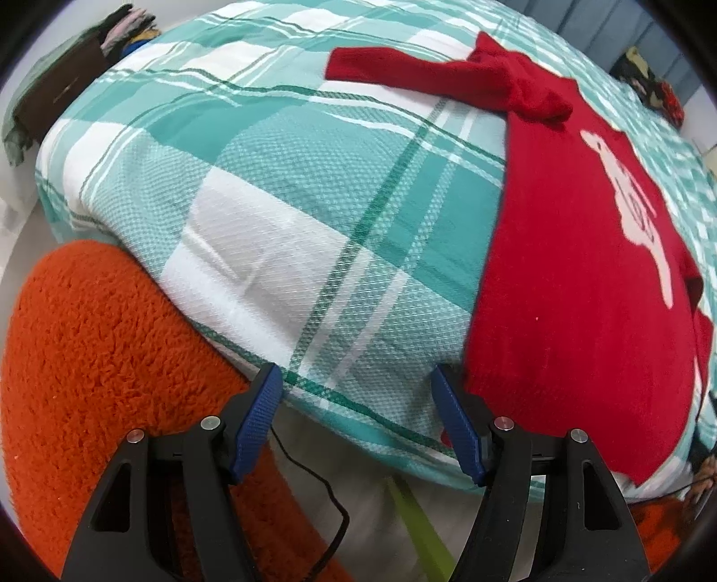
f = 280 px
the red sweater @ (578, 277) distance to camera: 11.2 cm
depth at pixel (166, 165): 10.9 cm
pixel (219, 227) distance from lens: 11.0 cm
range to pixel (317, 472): 51.0 cm
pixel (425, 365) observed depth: 11.1 cm
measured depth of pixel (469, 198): 11.9 cm
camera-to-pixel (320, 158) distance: 11.5 cm
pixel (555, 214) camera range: 12.3 cm
